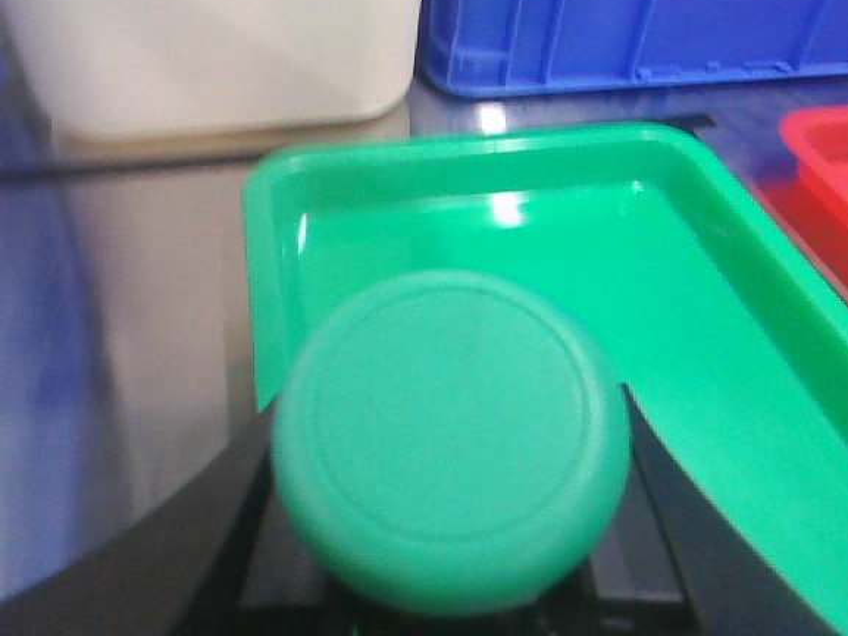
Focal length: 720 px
Question: If the left half of the photo were blacked out, could you still see the green tray at (775, 400)?
Answer: Yes.

Question: After spinning the image a half circle, would the green tray at (775, 400) lie left or right of centre?
Answer: Left.

